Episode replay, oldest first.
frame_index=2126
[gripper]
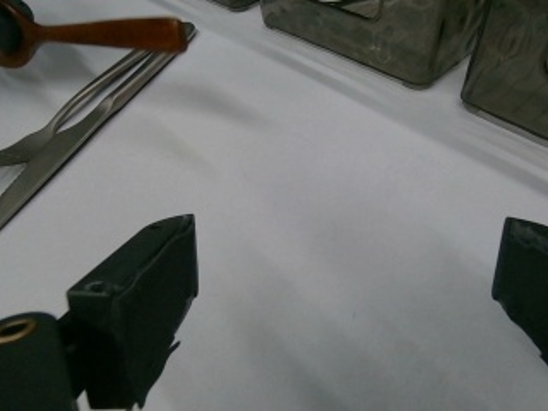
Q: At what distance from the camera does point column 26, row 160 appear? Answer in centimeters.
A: About 21.4cm
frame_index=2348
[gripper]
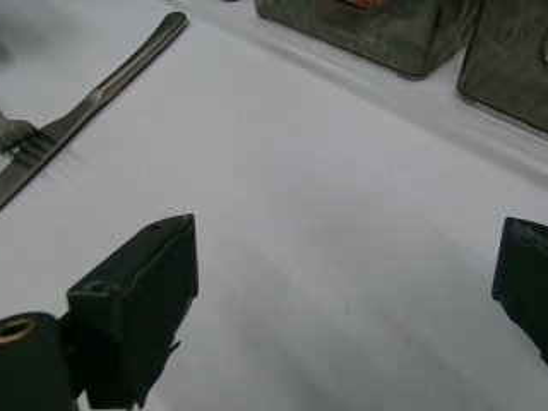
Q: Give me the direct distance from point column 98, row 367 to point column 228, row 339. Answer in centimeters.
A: About 6.9cm
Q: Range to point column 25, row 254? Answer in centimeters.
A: About 16.7cm
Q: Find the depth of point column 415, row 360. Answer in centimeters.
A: About 11.5cm
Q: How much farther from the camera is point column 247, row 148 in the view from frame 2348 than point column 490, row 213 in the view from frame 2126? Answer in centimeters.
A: 4.1cm
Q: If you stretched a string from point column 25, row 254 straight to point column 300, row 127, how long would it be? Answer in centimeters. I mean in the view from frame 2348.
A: About 13.7cm
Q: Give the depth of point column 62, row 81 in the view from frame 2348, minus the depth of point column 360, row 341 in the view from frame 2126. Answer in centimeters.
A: 13.1cm
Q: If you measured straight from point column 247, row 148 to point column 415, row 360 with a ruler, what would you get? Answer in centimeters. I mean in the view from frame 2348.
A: About 12.4cm
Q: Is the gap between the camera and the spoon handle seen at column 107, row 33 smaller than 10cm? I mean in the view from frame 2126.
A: No
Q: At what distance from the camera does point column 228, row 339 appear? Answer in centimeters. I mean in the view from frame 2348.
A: About 13.0cm
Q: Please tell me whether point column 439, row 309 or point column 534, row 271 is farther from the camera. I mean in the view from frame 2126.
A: Point column 439, row 309
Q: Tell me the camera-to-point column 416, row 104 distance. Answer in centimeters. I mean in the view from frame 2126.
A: About 20.3cm
